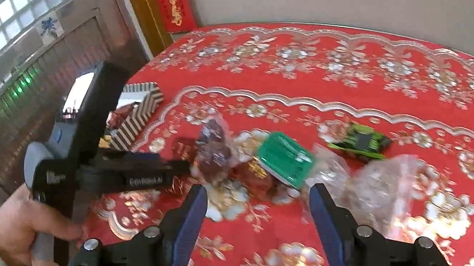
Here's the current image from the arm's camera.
Is the green-lidded cup @ (285, 160) too wide to fit in a gripper that opens to 0.14 meters?
=> Nope.
The green-lidded cup @ (285, 160) is where the green packet @ (362, 142) has to end up. Which way does it move, left or right?
=> left
